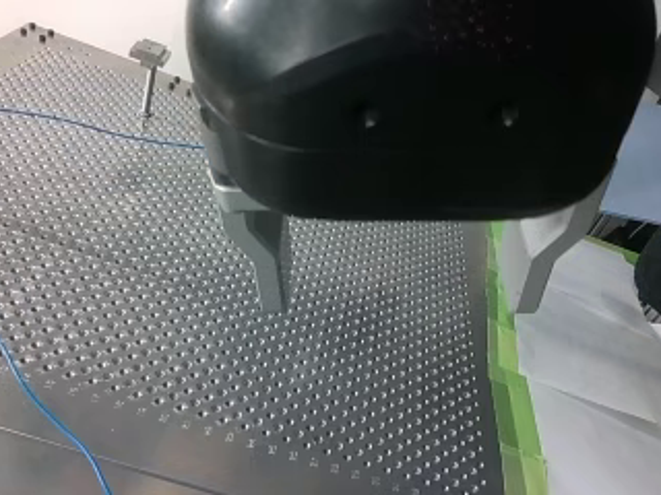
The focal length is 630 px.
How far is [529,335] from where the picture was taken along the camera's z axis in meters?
0.835

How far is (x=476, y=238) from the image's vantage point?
3.248ft

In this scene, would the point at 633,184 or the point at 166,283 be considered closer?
the point at 166,283

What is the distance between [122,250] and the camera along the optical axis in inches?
27.79

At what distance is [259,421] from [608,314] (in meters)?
0.624

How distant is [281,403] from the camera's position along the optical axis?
0.608 meters

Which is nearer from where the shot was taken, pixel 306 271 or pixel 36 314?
pixel 36 314

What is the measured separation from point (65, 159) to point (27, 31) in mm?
364

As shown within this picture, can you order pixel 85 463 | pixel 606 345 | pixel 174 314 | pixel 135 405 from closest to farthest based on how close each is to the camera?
pixel 85 463 → pixel 135 405 → pixel 174 314 → pixel 606 345

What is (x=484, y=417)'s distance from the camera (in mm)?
680

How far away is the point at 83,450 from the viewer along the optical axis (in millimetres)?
508

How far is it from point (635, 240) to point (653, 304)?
1.592 ft

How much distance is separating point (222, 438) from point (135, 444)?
0.240 ft

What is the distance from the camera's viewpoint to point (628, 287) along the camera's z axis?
1044 mm

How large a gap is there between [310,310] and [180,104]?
1.528 ft

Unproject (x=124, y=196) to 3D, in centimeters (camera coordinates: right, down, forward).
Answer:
(-25.1, -6.2, 78.2)

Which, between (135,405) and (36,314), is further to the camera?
(36,314)

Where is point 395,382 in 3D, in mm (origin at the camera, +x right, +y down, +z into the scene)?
(71, 148, 679)

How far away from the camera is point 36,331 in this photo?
0.585 m

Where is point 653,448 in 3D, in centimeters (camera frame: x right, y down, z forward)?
(39.2, 24.4, 74.5)

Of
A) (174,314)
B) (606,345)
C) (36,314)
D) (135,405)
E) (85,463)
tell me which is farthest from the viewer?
(606,345)

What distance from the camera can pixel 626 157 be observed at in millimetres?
1247

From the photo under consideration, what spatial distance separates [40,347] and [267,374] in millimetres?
209
